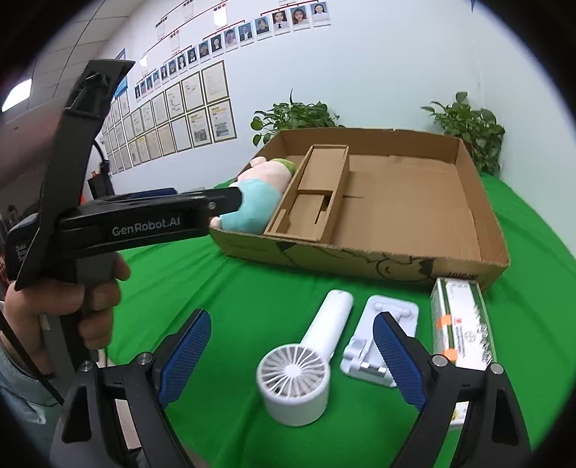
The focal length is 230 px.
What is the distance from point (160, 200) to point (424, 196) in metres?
0.418

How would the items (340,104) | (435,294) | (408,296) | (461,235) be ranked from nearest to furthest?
(435,294), (408,296), (461,235), (340,104)

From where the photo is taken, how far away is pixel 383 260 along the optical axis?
0.803 ft

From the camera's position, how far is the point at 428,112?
936 mm

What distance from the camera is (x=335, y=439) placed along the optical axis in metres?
0.126

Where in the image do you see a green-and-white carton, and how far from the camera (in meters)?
(460,325), 0.158 meters

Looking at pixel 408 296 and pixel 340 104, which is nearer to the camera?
pixel 408 296

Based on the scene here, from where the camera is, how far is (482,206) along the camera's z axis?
0.858 ft

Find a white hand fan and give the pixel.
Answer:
(295, 380)

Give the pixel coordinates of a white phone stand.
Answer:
(365, 330)

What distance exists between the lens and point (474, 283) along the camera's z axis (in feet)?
0.655

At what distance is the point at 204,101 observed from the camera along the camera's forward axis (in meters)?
1.460

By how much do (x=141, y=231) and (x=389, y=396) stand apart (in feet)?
0.741

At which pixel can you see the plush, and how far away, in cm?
(260, 204), 31.8 cm

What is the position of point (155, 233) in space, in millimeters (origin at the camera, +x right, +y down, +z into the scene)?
(-63, -1, 95)

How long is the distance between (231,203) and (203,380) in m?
0.185

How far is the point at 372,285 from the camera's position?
10.86 inches

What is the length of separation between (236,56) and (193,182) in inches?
45.68

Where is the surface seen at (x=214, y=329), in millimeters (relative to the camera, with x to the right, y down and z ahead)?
(-90, 116, 250)

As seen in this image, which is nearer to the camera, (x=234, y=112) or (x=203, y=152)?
(x=234, y=112)

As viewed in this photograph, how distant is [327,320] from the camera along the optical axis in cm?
21.6
